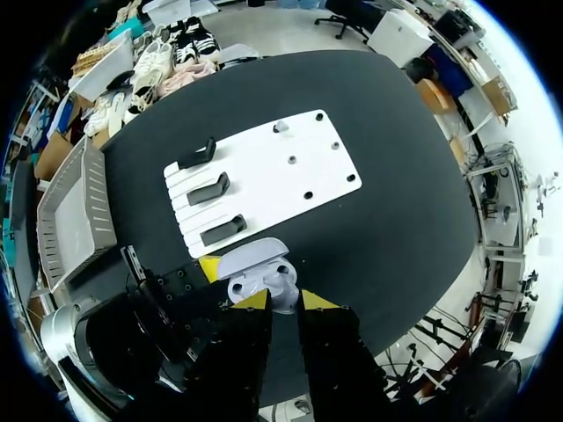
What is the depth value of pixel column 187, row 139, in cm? 26.9 centimeters.
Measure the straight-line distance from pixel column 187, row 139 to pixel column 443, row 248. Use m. 0.593 meters.
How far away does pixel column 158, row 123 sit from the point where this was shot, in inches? 10.4 inches.
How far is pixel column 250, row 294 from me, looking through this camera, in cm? 11.6 centimeters.
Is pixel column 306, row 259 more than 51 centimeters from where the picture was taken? No.
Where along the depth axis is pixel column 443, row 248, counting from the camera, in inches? 12.8 inches.
